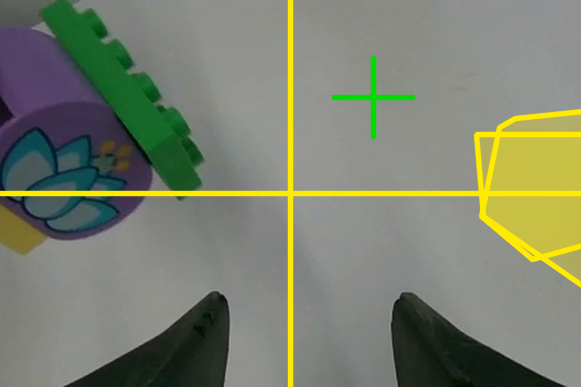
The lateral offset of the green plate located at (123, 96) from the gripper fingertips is 2.0 in left.
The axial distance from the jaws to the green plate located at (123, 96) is 1.6 in.
